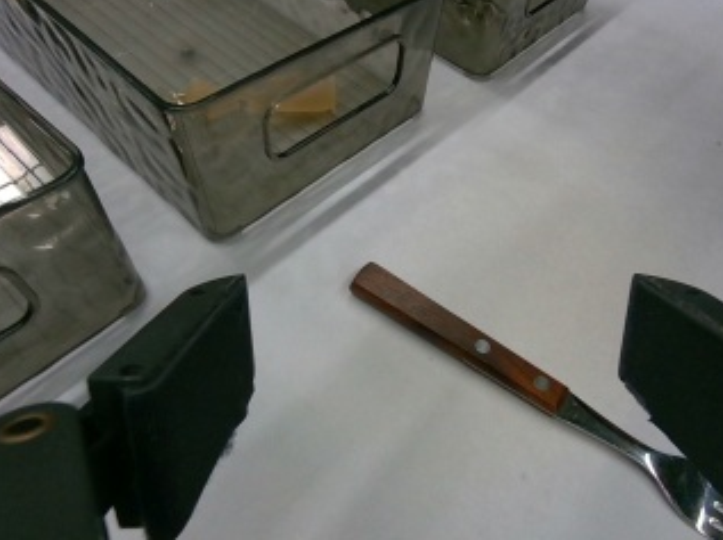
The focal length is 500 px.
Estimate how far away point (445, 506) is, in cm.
17.2
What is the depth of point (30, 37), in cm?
22.6
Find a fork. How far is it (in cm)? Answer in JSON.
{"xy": [696, 502], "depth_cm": 18.0}
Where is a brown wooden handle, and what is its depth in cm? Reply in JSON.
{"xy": [377, 285], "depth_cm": 20.9}
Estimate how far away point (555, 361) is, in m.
0.209
